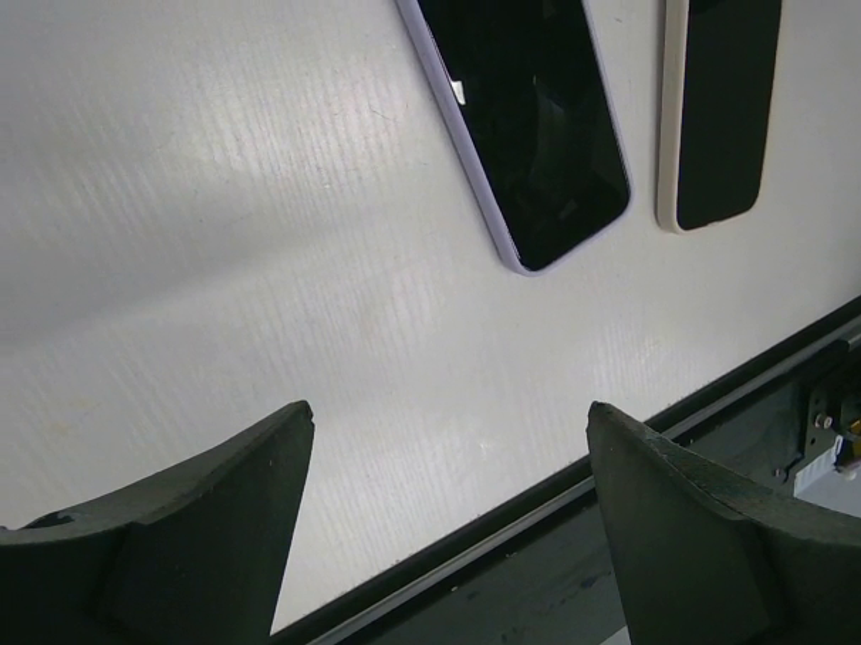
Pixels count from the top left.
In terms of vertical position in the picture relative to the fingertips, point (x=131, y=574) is further down.
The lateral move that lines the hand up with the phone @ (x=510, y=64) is 23 mm right.
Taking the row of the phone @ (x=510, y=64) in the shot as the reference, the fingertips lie below it.
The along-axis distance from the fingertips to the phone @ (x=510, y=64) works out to 143 mm.
